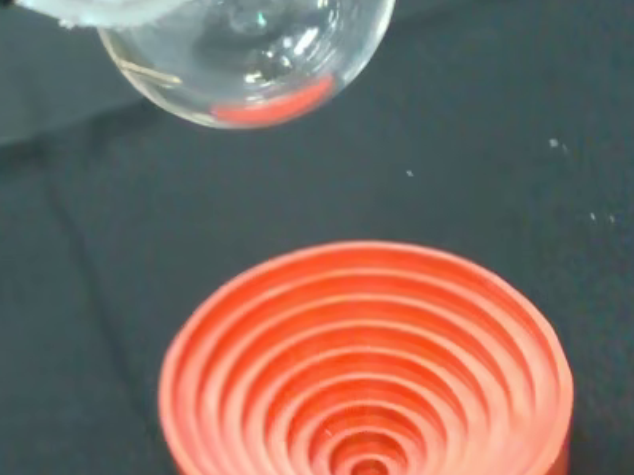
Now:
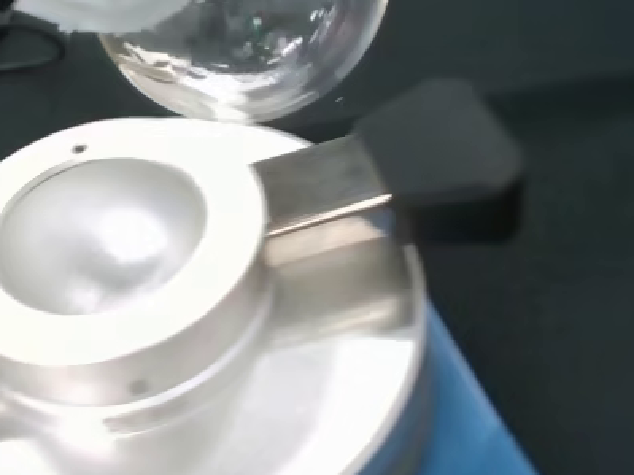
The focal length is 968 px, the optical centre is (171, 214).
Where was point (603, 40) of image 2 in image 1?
[10, 122]
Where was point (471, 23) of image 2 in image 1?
out of view
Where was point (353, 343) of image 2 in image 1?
out of view
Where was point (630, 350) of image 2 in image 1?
out of view
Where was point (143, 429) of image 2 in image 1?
out of view
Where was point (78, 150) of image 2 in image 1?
out of view
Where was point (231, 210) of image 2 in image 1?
out of view
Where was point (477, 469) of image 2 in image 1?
out of view
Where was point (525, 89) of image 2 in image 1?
out of view
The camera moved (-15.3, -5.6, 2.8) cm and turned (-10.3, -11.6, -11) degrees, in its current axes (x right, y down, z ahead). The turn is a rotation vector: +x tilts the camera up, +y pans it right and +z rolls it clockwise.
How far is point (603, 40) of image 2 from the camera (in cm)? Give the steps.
In image 1: (10, 122)
Lens distortion: small
Without the rotation = (10, 122) rotated by (10.3, 11.6, 11) degrees = (243, -67)
Shift in x = 243 - 603 = -360 px
Pixels from centre = 243 - 171 = 72 px
Depth = (focal length * move right - pixels from centre * move ahead) / shift = (968 * (-15.3) - 72 * 2.8) / (-360) = (-14810.4 - 201.6) / (-360) = -15012 / (-360) = 41.7 cm
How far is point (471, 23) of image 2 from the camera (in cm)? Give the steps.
In image 1: out of view, so can't triangulate
Depth by eye ~ 44.8 cm
